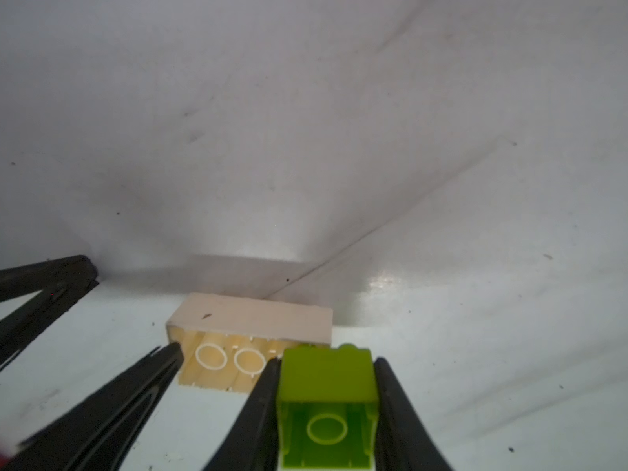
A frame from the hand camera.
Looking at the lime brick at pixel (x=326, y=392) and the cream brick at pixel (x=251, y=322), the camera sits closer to the lime brick.
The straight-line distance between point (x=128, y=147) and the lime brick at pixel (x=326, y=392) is 107 millimeters.
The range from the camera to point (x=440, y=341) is 121 millimeters.
